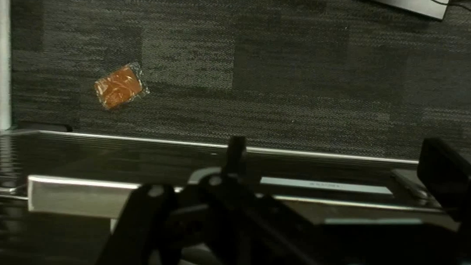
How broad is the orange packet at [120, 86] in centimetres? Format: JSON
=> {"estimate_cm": 11.0}
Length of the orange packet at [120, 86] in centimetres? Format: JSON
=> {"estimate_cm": 16.2}
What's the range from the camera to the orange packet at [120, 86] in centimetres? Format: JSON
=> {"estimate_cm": 102.7}
